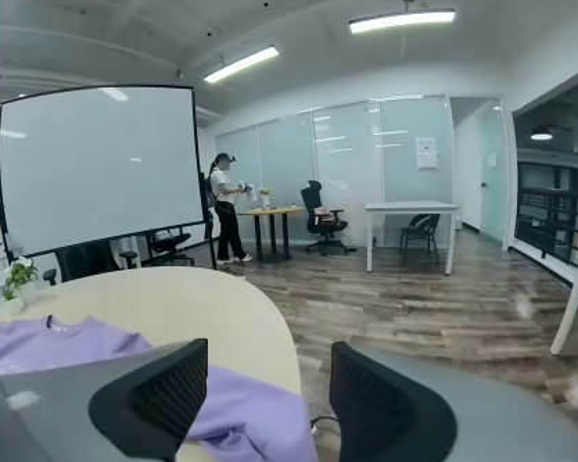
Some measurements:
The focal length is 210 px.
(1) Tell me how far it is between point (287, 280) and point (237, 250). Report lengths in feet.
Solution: About 3.4 feet
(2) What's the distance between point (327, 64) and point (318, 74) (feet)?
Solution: About 0.8 feet
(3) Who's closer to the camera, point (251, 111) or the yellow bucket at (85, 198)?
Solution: There isn't a yellow bucket in this view.
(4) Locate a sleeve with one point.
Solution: (255, 428)
